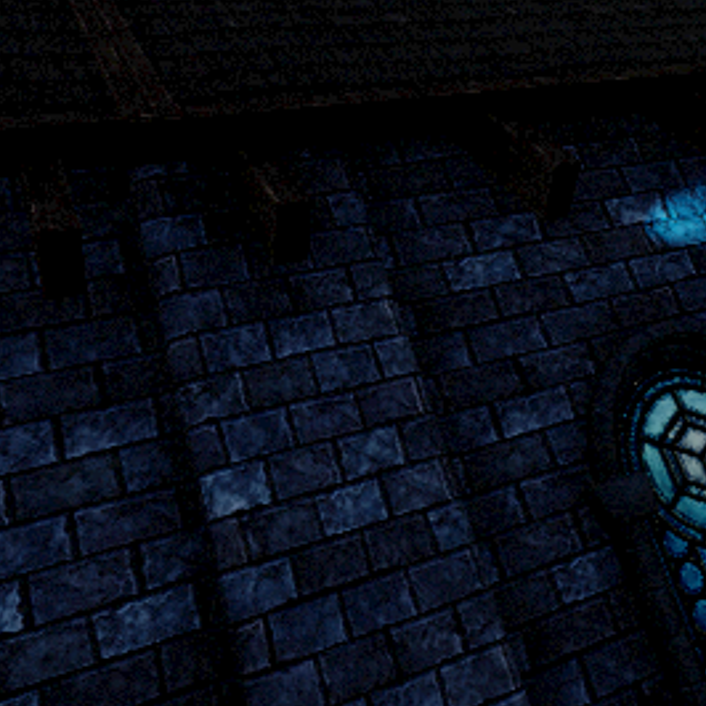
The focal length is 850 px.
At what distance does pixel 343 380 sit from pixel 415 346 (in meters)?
0.53

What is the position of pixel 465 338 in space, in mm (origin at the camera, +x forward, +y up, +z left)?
(4148, 88, -558)

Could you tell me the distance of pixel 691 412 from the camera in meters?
4.40

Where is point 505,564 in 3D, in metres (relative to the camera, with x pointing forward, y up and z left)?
(3.85, -0.90, -0.68)

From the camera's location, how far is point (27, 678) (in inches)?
127

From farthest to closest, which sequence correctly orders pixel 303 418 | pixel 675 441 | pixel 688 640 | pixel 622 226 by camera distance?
pixel 622 226
pixel 675 441
pixel 688 640
pixel 303 418

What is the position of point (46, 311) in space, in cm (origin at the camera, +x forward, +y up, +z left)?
(363, 19, 128)

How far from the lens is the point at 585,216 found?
4600 millimetres

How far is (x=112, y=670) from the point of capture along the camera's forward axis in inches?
130

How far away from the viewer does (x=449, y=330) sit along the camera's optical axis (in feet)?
13.6

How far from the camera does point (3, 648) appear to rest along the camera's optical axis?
3231 mm

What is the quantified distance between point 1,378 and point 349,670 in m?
1.76

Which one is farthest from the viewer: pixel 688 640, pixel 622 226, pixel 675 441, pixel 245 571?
pixel 622 226

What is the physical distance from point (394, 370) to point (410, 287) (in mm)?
569

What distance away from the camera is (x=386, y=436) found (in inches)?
143

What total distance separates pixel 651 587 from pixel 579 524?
0.40 m

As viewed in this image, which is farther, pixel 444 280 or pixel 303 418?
pixel 444 280

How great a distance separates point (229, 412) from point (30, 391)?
80 centimetres

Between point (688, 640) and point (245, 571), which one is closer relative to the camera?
point (245, 571)

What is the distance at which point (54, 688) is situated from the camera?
3.24 m

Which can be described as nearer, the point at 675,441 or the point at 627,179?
the point at 675,441

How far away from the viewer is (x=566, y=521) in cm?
399

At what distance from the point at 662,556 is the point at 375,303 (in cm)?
181
